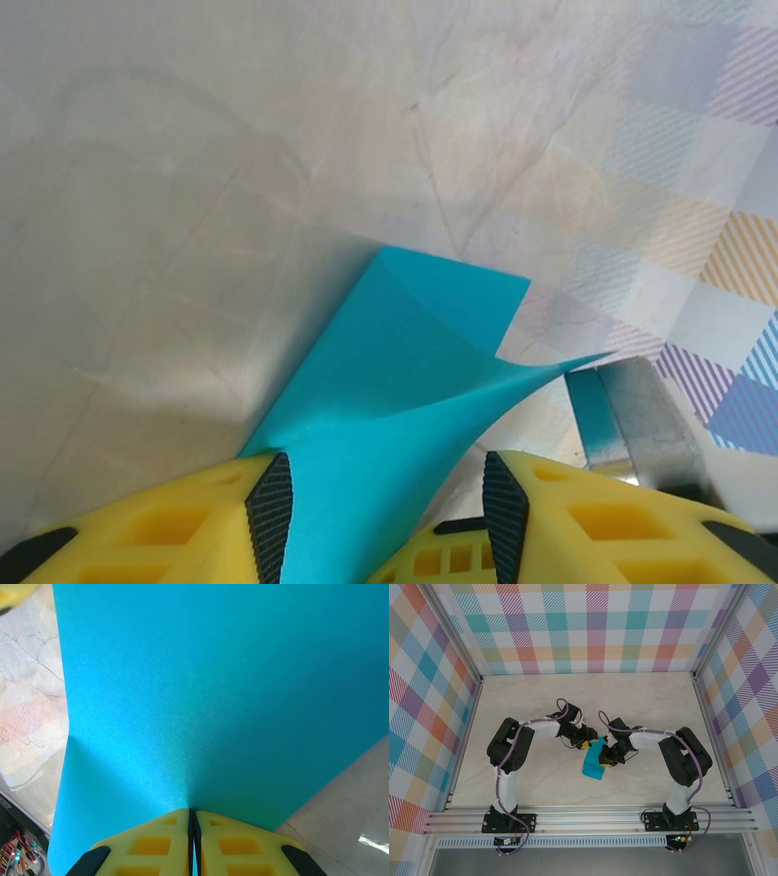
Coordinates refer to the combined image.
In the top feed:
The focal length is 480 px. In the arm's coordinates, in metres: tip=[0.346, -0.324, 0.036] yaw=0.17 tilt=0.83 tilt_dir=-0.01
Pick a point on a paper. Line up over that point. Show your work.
Paper: pixel (400, 378)
Where the gripper would land: (334, 433)
Error right in the picture ≈ 0.019 m
Error up in the picture ≈ 0.003 m
Picture right, in the arm's axes = (cos(yaw), sin(yaw)) = (cos(0.17), sin(0.17)) = (0.986, 0.169)
Picture up, in the arm's axes = (-sin(yaw), cos(yaw)) = (-0.169, 0.986)
Move = error right × picture right + error up × picture up = 0.019 × (0.986, 0.169) + 0.003 × (-0.169, 0.986) = (0.018, 0.006) m
New position = tip + move = (0.346, -0.324) + (0.018, 0.006) = (0.364, -0.318) m
Length of the move = √(0.018² + 0.006²) = 0.019 m
Lined up to begin with (within 0.02 m)? 0.019 < 0.02, so yes
